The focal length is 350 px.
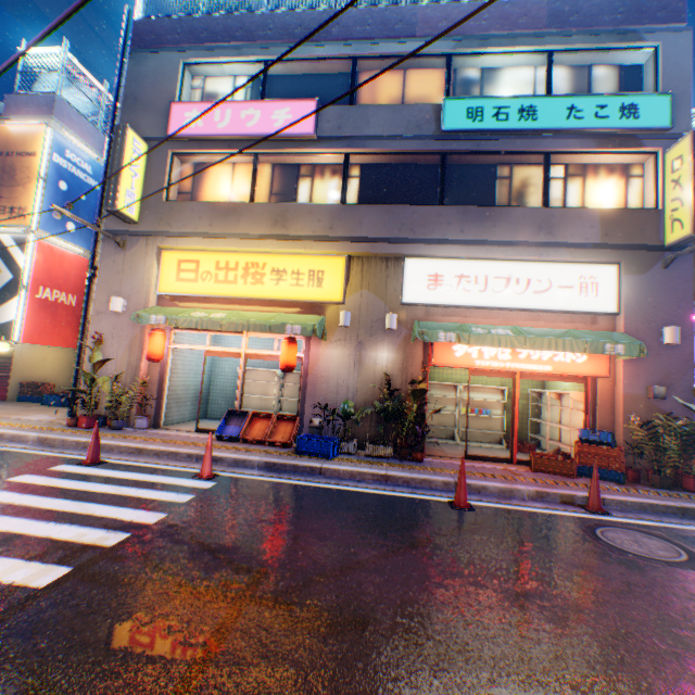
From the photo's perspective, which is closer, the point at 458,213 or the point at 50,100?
the point at 458,213

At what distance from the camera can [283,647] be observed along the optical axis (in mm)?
2680

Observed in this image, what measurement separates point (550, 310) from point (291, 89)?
10.3 m

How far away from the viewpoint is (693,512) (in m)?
6.47

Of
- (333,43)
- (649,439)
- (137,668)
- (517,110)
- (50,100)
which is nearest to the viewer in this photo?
(137,668)

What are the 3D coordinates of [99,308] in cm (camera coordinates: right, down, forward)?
(-743, -115, 1040)

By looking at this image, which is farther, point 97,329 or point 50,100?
point 50,100

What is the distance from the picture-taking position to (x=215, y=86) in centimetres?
1138

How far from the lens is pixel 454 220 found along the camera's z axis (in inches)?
371

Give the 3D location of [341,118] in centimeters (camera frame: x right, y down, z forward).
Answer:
(-17, -663, 1009)

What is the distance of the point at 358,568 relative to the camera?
388cm

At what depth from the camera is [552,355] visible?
29.6 feet

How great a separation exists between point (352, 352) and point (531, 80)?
9540mm

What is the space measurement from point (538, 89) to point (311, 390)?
35.9 feet

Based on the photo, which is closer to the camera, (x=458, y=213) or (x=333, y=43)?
(x=458, y=213)

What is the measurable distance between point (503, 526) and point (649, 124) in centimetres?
1073

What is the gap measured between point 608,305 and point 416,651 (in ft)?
30.6

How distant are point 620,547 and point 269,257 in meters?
9.67

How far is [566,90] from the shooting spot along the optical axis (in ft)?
32.9

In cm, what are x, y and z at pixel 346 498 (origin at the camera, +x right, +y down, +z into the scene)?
(-1, 265, 608)

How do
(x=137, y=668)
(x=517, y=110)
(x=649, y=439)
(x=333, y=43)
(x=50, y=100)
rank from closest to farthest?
(x=137, y=668), (x=649, y=439), (x=517, y=110), (x=333, y=43), (x=50, y=100)

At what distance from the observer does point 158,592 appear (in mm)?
3215

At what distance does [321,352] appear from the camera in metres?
9.78
